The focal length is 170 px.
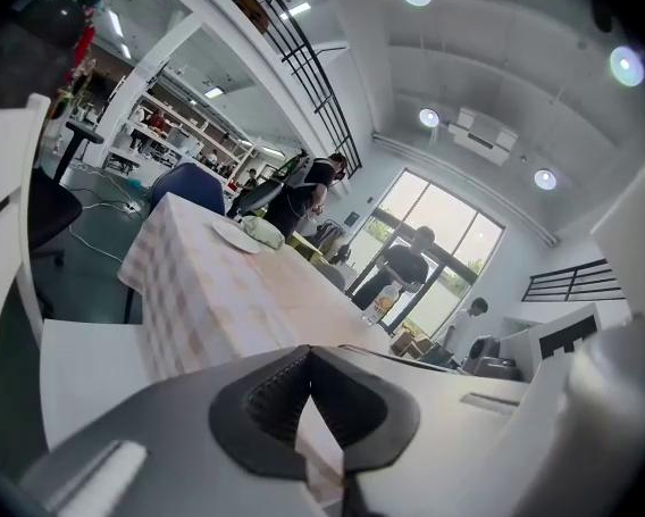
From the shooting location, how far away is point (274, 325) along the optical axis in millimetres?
242

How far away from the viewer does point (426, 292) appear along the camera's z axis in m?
4.181

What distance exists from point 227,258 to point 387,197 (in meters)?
5.339

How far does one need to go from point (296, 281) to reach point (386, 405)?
469 millimetres

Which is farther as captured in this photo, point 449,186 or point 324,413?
point 449,186

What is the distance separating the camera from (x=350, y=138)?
13.337 ft

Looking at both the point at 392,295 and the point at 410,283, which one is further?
the point at 410,283

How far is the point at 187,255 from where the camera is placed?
229mm

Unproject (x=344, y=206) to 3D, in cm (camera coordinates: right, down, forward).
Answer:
(68.2, -159.5, 513.3)

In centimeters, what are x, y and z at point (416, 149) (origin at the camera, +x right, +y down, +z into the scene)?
(262.8, -302.6, 406.0)

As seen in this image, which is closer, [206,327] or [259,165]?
[206,327]

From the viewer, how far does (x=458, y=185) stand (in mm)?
3926

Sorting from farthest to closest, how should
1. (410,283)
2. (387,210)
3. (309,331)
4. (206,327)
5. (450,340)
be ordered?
(387,210), (450,340), (410,283), (309,331), (206,327)

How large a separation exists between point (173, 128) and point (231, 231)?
105.63 inches

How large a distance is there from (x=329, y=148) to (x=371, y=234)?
8.416 ft

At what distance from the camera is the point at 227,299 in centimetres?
21.8

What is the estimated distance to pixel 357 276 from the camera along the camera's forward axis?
4696 mm

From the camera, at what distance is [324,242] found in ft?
15.576

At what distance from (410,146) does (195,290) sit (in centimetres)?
577.0

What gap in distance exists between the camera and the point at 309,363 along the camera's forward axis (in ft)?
0.307

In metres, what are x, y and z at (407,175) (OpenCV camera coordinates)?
(2.572, -2.506, 4.697)

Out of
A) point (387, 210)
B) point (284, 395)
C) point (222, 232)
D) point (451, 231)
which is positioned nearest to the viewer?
point (284, 395)

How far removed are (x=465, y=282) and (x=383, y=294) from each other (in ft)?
15.947
